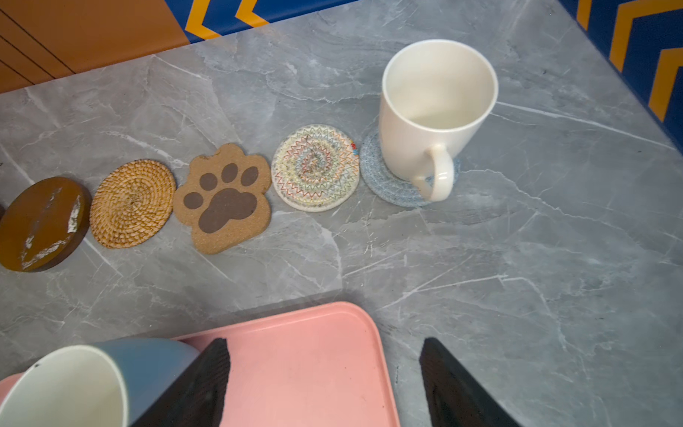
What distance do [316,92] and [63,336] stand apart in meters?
0.38

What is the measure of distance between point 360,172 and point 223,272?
181mm

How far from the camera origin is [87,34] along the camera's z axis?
35.2 centimetres

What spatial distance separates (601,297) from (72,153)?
0.62 m

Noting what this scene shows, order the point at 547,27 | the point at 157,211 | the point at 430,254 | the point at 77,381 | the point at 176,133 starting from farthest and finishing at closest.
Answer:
the point at 547,27
the point at 176,133
the point at 157,211
the point at 430,254
the point at 77,381

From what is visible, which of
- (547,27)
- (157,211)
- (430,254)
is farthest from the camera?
(547,27)

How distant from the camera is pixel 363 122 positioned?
31.0cm

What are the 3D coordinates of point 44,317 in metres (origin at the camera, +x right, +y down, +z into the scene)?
(-0.320, 0.105, 0.254)

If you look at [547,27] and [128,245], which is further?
[547,27]

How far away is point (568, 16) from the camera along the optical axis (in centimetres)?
34.7

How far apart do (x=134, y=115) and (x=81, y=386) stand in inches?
12.40

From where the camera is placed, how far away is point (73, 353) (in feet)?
0.47

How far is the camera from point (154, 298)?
25.5 cm

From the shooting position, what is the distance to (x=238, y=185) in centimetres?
28.4

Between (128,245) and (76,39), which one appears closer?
(128,245)

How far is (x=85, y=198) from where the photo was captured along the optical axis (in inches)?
11.26

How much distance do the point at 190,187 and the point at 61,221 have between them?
154 millimetres

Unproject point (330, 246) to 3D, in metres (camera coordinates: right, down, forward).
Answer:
(-0.012, 0.032, 0.264)

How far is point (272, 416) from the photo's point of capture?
217 millimetres

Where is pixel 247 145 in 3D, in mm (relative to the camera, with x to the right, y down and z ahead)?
(-120, -80, 308)

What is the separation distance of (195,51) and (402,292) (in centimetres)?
43.3

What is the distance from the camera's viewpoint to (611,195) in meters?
0.27

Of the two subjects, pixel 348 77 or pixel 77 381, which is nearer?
pixel 77 381
